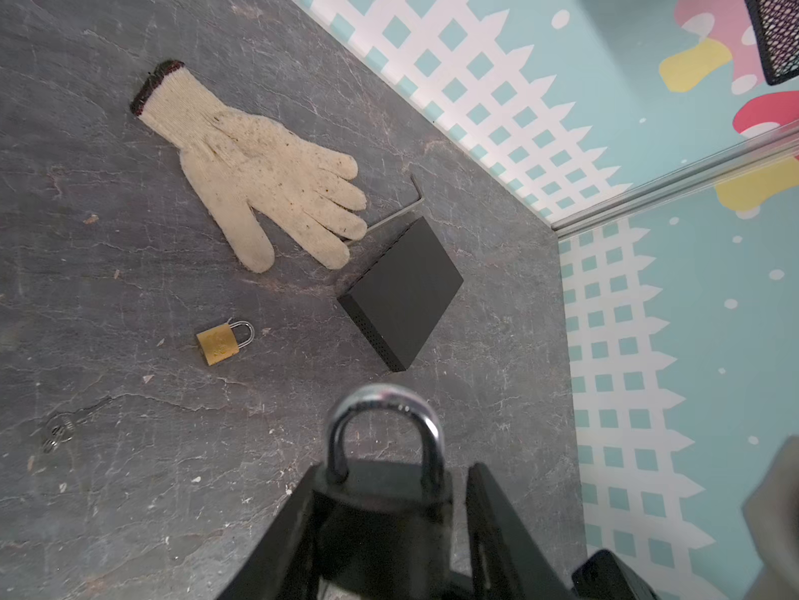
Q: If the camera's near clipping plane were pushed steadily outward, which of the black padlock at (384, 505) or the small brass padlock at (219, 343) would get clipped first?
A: The black padlock.
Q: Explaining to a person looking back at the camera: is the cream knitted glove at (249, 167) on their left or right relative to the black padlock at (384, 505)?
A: Right.
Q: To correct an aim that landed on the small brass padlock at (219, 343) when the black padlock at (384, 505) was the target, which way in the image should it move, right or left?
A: Right.
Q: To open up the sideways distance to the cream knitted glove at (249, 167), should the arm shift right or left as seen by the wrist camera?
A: Right.
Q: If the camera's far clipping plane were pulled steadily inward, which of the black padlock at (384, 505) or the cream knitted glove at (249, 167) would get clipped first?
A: The cream knitted glove.
